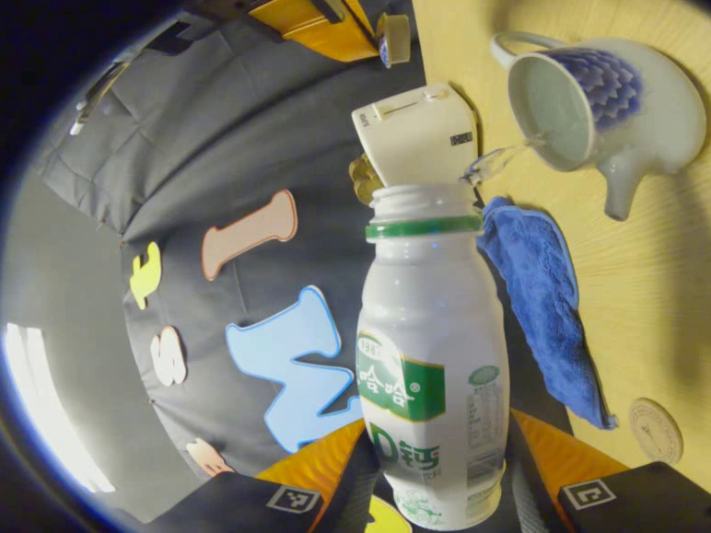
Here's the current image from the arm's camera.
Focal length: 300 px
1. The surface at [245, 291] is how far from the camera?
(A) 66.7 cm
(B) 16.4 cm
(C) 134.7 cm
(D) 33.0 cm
A
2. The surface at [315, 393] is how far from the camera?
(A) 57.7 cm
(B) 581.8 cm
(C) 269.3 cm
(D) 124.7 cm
A
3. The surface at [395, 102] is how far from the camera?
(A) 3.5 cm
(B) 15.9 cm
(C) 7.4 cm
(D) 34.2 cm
D
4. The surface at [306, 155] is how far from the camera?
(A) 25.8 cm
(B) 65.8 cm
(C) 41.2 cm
B
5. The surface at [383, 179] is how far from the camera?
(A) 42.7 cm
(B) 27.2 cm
A
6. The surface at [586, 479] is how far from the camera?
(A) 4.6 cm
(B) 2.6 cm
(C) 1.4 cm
A
